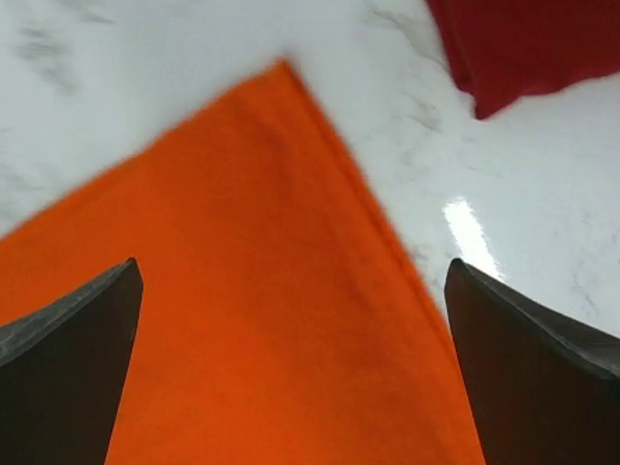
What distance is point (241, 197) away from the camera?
33.6 centimetres

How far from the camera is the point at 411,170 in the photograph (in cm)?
31.8

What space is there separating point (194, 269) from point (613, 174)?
0.25 metres

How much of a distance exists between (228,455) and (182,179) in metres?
0.18

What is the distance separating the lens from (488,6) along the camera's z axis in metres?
0.27

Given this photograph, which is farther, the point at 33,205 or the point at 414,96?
the point at 33,205

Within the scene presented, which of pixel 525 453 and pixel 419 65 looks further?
pixel 419 65

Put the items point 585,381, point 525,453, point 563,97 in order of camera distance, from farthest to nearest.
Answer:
1. point 563,97
2. point 525,453
3. point 585,381

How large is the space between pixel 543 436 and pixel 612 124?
0.838 ft

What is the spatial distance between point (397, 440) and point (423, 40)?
0.791 ft

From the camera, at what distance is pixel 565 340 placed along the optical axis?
93 mm

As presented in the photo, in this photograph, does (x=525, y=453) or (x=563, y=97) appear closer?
(x=525, y=453)

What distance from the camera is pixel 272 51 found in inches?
12.50

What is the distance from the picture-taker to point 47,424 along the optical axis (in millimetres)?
96

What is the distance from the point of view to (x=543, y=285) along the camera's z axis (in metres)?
0.32

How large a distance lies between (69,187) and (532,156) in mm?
285

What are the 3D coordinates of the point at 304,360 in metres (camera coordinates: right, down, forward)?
(-0.004, 0.079, 0.348)

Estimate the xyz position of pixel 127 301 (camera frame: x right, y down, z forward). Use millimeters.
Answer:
(-46, 17, 138)

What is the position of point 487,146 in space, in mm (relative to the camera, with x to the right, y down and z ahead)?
(100, -49, 309)

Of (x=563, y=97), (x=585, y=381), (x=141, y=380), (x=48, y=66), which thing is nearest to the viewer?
(x=585, y=381)

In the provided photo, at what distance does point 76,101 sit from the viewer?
0.34 m

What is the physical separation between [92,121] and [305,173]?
0.464 ft

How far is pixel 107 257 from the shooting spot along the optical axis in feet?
1.17
